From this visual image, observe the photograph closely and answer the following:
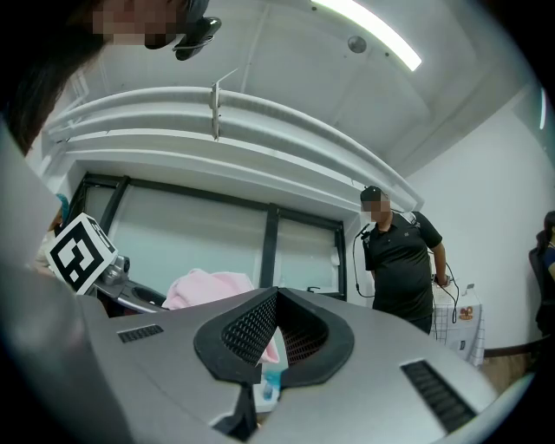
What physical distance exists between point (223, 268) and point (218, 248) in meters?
0.181

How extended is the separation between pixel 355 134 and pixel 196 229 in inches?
106.26

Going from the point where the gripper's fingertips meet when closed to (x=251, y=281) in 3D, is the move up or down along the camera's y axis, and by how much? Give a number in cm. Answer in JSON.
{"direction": "down", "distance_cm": 47.1}

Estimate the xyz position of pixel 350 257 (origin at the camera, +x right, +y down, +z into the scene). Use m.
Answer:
(0.806, 0.400, 1.332)

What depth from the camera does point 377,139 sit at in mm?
1802

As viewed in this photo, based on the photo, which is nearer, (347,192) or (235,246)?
(235,246)

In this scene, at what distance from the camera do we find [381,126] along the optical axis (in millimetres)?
1581

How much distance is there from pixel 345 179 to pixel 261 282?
1308 mm

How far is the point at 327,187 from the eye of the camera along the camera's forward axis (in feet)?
4.328

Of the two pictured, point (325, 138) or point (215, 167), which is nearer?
point (325, 138)

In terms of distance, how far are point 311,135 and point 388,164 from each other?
2.265 metres

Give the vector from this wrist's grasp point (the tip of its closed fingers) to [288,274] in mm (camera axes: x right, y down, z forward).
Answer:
(100, 452, 1107)

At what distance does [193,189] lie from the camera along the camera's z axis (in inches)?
44.06

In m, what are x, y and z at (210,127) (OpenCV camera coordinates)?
(-0.491, -0.679, 0.757)

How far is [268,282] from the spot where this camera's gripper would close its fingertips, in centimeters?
106.5

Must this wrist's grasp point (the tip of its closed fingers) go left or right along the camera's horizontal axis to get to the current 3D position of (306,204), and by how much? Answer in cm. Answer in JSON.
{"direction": "right", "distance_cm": 28.3}

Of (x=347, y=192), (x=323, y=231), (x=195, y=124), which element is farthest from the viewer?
(x=323, y=231)

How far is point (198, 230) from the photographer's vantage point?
1.072m

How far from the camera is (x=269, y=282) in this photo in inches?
41.94

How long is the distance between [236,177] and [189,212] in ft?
1.873

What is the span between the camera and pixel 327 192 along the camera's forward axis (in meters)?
1.308

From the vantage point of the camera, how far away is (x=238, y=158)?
1041mm

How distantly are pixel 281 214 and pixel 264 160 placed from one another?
543mm

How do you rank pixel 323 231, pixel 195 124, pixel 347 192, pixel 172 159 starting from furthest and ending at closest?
1. pixel 323 231
2. pixel 347 192
3. pixel 172 159
4. pixel 195 124

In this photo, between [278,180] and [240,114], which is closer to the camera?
[240,114]

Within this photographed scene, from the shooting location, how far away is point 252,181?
102.7cm

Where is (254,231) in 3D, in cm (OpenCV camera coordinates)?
(-23.5, 8.6, 125.5)
